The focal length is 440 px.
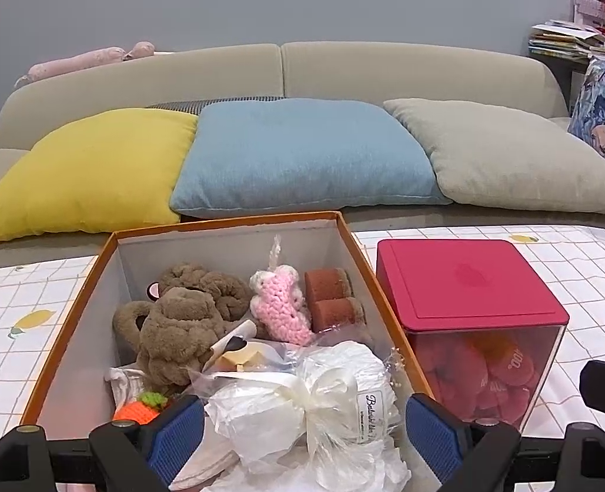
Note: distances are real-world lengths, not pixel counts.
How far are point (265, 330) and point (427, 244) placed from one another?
0.144 metres

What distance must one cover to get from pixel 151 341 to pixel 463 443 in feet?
0.833

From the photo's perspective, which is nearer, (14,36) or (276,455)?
(276,455)

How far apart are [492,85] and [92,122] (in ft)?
3.997

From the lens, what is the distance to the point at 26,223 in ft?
2.099

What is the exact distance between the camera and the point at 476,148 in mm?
700

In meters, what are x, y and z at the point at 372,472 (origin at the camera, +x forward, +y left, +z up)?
(0.217, -0.039, -0.124)

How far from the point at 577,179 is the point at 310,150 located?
47.4 cm

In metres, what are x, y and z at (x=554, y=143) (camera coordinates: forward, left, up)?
(0.739, -0.486, 0.213)

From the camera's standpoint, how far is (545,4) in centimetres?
137.1

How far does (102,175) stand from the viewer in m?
0.661

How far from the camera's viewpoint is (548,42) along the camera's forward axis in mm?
1333

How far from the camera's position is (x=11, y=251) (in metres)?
0.652

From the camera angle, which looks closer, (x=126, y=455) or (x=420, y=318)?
(x=126, y=455)

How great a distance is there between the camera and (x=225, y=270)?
1.351ft

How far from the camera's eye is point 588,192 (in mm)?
667

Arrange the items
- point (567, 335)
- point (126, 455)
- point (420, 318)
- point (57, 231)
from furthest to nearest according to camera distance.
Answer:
point (57, 231)
point (567, 335)
point (420, 318)
point (126, 455)

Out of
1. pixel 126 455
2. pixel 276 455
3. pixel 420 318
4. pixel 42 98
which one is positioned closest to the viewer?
pixel 126 455

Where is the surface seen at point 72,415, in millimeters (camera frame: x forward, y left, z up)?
(239, 149, -105)

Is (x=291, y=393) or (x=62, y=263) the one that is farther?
(x=62, y=263)

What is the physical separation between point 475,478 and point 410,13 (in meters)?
1.614

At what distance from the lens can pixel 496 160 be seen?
2.212 feet

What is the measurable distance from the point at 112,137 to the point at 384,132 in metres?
0.509
